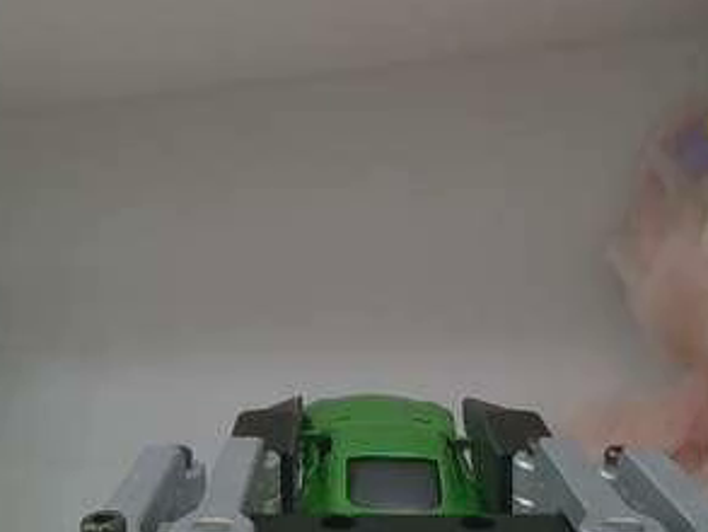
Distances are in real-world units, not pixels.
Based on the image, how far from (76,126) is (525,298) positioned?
0.29m

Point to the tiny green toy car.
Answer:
(390, 463)

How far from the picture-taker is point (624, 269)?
0.43 m

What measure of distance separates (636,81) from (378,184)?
5.76 inches

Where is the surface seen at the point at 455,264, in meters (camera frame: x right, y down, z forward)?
(0.054, -0.001, 0.503)

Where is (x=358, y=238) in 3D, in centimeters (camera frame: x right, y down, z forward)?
(0.3, -1.6, 52.1)

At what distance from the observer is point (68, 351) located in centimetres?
56.6

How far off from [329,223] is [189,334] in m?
0.10

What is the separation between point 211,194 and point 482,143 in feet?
0.52

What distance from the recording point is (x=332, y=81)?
1.755 feet

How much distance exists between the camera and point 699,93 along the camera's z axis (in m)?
0.47

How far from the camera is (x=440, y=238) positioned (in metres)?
0.51

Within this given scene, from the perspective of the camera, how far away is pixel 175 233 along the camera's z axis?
1.815ft

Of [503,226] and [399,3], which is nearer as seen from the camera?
[399,3]

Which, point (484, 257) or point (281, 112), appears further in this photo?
point (281, 112)

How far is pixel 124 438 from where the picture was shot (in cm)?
54.8

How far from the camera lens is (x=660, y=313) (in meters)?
0.40

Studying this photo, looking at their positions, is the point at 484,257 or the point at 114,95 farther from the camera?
the point at 114,95
